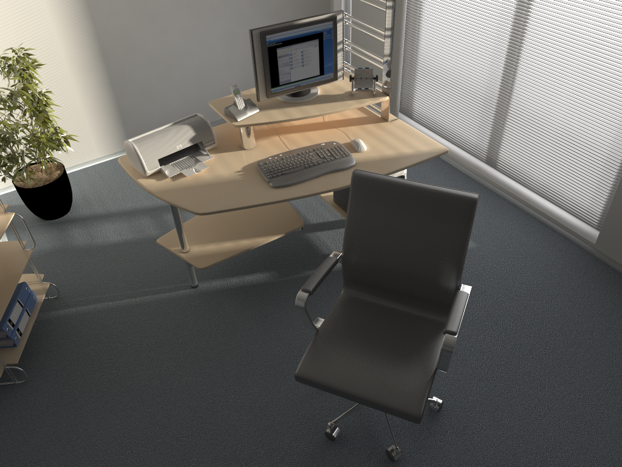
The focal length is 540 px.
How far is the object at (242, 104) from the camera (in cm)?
280.5
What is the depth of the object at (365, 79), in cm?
293.0
